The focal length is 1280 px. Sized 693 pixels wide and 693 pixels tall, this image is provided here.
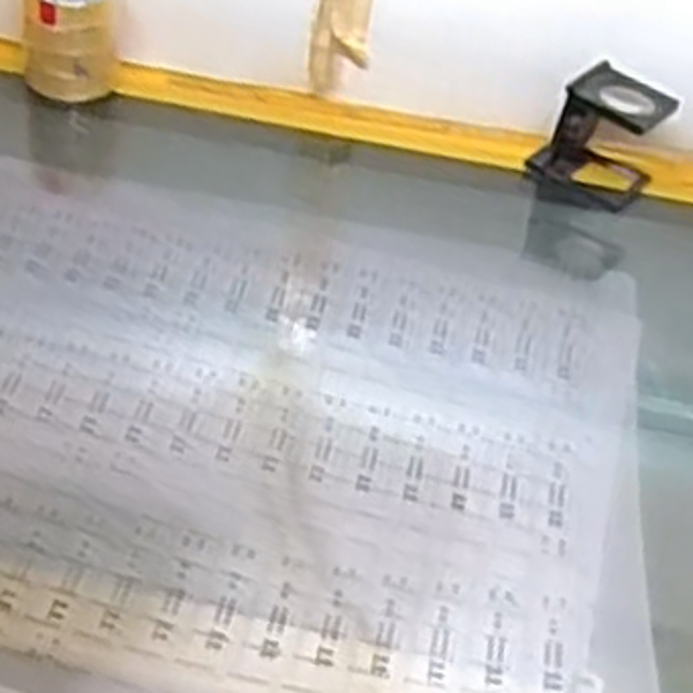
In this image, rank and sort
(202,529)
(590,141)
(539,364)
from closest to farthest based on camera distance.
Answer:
(202,529), (539,364), (590,141)

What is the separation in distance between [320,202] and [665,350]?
211 millimetres

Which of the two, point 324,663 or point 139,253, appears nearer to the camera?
point 324,663

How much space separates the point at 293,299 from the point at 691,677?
293mm

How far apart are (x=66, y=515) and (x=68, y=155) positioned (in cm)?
31.4

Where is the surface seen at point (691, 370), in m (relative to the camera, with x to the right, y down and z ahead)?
(0.192, 0.015, 0.739)

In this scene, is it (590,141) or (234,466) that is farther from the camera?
(590,141)

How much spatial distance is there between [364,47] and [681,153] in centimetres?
17.9

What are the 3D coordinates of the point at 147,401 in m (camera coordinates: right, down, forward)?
(-0.079, 0.022, 0.505)

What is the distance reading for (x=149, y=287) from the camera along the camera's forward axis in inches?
22.25

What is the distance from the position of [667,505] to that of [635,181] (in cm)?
18.1

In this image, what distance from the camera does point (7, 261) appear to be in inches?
22.25

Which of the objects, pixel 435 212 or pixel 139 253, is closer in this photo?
pixel 139 253

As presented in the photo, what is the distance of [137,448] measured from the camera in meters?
0.484

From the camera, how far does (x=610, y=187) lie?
2.278 ft

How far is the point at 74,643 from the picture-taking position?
1.321 ft

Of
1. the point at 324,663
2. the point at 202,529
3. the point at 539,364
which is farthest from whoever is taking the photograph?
the point at 539,364

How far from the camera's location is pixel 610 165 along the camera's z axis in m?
0.705

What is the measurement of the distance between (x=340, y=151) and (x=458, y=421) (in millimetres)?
258

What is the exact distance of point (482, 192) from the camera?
72.3 cm

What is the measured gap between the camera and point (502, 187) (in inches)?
28.50

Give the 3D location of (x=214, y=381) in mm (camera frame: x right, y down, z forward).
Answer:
(-54, 14, 519)

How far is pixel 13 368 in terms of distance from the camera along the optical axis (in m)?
0.508
